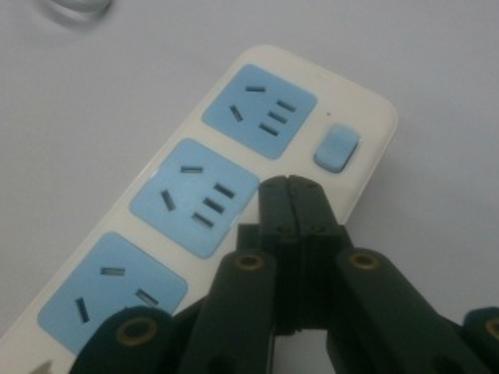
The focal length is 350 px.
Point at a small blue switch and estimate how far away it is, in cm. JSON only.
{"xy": [336, 148], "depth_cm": 12.5}
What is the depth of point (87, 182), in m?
0.153
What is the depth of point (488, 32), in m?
0.191
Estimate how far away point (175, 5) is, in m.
0.196
